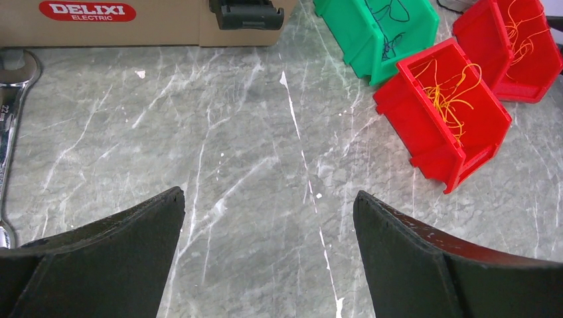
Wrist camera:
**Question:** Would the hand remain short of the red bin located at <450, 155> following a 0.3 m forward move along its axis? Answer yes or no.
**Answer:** no

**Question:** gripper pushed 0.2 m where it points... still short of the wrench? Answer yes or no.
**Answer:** no

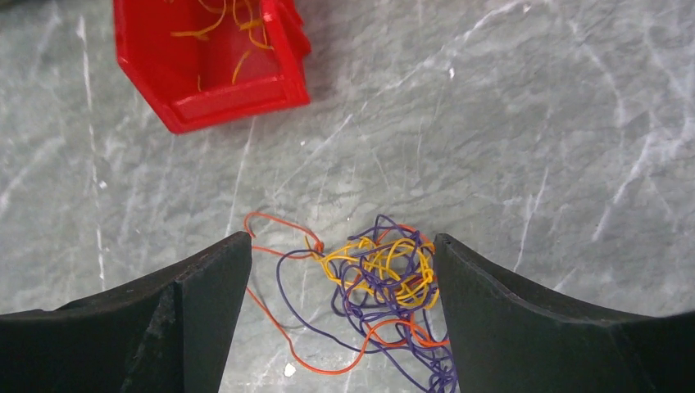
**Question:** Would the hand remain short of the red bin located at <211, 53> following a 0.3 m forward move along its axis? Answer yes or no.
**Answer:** no

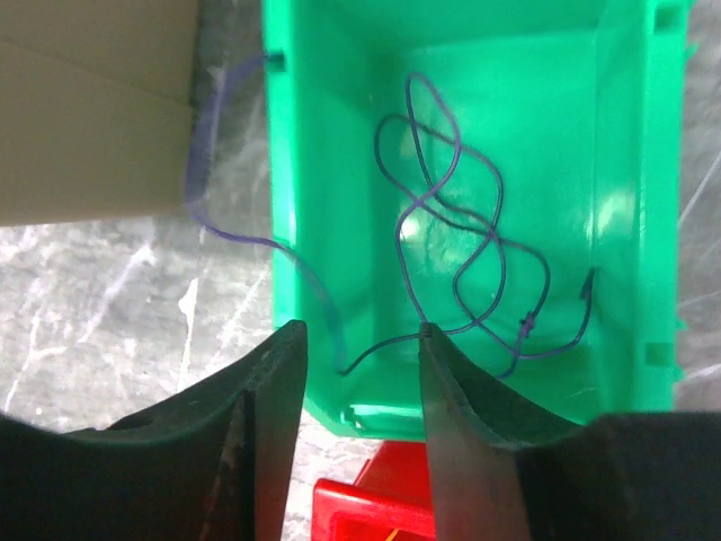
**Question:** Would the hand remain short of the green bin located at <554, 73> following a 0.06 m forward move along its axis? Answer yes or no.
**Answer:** yes

